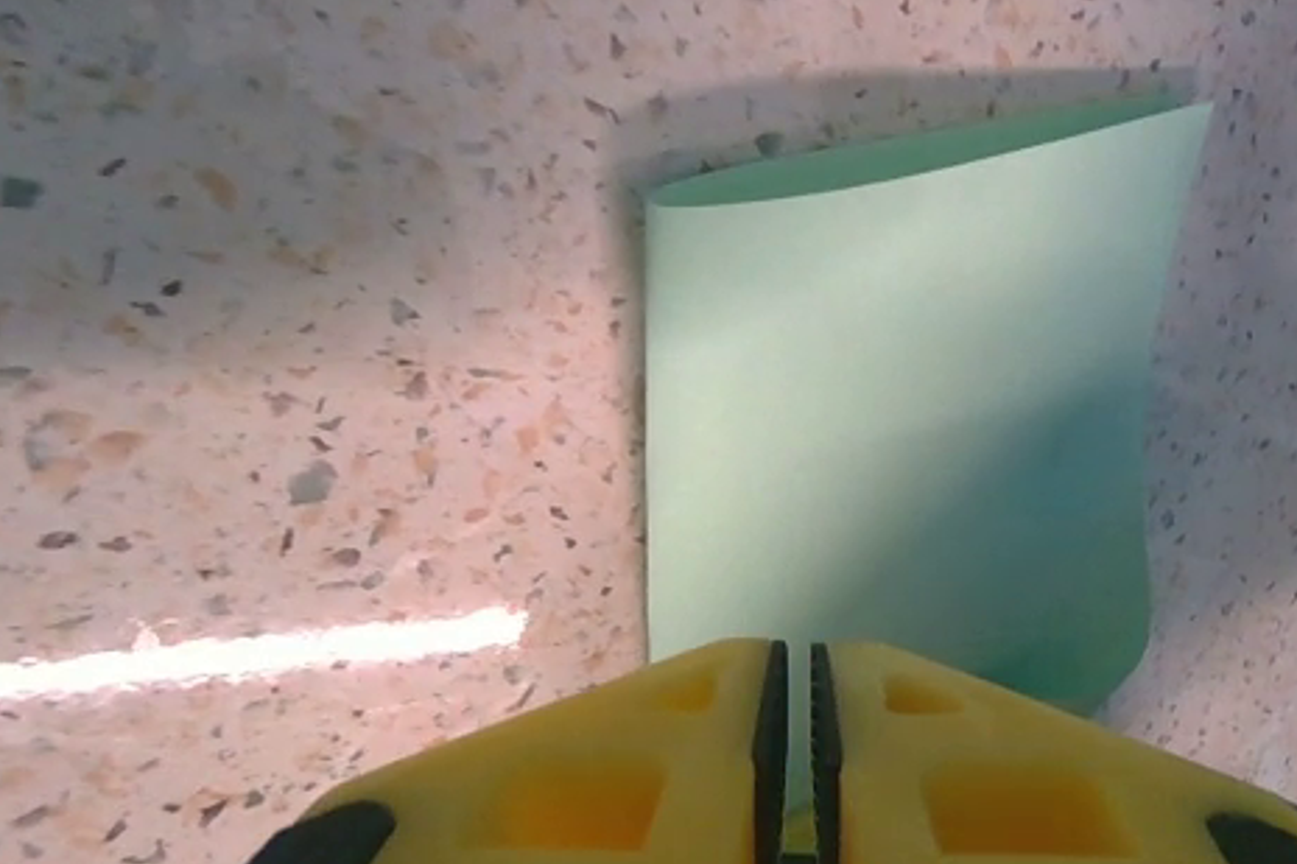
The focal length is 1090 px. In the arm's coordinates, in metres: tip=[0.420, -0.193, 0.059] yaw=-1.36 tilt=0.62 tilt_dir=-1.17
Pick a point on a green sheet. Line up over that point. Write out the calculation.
Green sheet: at (901, 331)
Going straight down, the gripper lands at: (575, 461)
Gap right in the picture ≈ 0.048 m
Gap up in the picture ≈ 0.005 m
Picture right, in the arm's axes = (cos(yaw), sin(yaw)) = (cos(-1.36), sin(-1.36)) = (0.209, -0.978)
Picture up, in the arm's axes = (-sin(yaw), cos(yaw)) = (0.978, 0.209)
Move = gap right × picture right + gap up × picture up = 0.048 × (0.209, -0.978) + 0.005 × (0.978, 0.209) = (0.015, -0.046) m
New position = tip + move = (0.420, -0.193) + (0.015, -0.046) = (0.435, -0.239) m
Distance to move = √(0.015² + (-0.046)²) = 0.048 m
Already lined up (within 0.02 m)? 0.048 ≥ 0.02, so no
